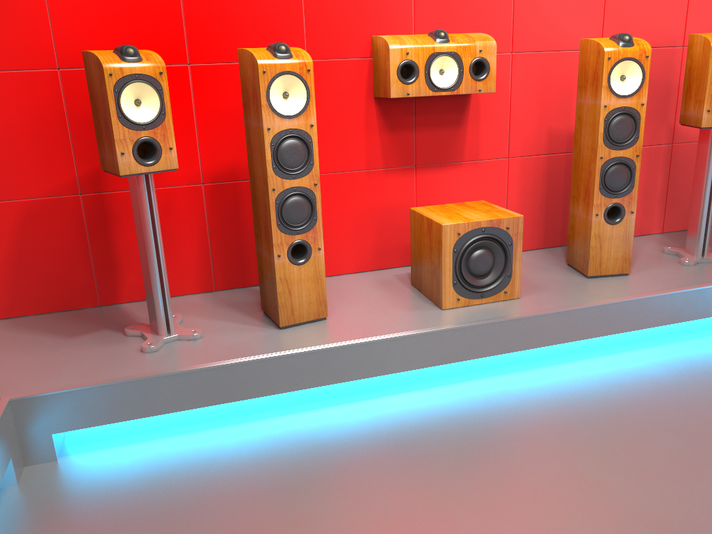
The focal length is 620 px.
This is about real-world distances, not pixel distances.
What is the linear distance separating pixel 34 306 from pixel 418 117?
1.91 m

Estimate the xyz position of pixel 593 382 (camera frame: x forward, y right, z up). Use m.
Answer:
(2.40, 0.92, -0.45)

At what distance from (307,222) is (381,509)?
3.49 ft

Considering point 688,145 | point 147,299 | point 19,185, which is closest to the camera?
point 147,299

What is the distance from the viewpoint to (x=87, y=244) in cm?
264

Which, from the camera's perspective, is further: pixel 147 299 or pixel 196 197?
pixel 196 197

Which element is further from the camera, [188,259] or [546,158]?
[546,158]

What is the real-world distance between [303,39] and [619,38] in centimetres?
132

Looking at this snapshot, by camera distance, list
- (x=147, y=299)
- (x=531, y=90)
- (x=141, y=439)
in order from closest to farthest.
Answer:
(x=141, y=439), (x=147, y=299), (x=531, y=90)

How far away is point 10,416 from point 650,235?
3.21m

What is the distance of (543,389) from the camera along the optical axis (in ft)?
7.78

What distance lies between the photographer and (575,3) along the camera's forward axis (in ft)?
9.74

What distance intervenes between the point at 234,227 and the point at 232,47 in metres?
0.77

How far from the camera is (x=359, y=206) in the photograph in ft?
9.65

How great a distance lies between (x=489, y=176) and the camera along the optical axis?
3.09 meters

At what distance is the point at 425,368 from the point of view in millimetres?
2360

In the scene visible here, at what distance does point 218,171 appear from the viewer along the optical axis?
271 centimetres

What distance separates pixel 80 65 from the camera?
2.45 m

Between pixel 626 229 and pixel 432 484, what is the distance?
5.16 feet

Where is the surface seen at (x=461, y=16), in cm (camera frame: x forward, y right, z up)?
(283, 48, 115)

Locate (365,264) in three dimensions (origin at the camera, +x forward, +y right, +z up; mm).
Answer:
(3033, 46, 12)

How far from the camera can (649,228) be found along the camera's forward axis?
137 inches

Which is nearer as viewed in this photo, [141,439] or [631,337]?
[141,439]
